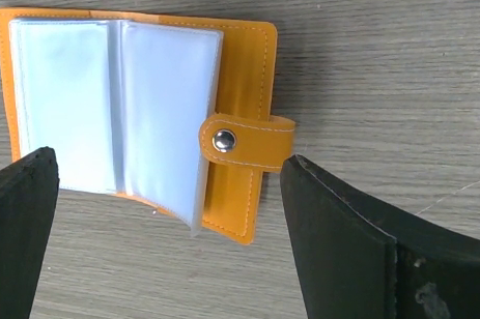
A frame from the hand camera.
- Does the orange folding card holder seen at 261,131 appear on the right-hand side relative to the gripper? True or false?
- true
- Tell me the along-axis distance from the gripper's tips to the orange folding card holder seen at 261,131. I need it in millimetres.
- 29 mm
